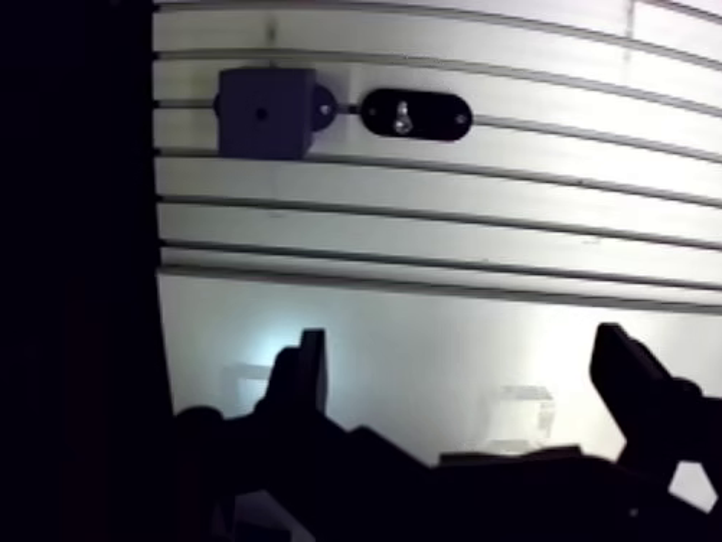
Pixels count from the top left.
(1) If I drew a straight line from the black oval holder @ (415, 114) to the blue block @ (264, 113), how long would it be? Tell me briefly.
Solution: ~0.141 m
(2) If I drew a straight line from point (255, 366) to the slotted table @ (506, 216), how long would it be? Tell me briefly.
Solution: ~0.318 m
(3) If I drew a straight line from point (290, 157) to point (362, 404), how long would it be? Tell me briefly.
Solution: ~0.304 m
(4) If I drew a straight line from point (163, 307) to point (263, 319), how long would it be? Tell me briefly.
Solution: ~0.113 m
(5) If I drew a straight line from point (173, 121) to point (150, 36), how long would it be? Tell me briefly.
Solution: ~0.093 m
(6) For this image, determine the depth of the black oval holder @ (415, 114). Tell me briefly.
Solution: 0.497 m from the camera.
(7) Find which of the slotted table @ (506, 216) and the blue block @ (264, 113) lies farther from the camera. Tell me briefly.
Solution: The slotted table is the farther one.
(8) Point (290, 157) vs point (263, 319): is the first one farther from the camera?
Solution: no
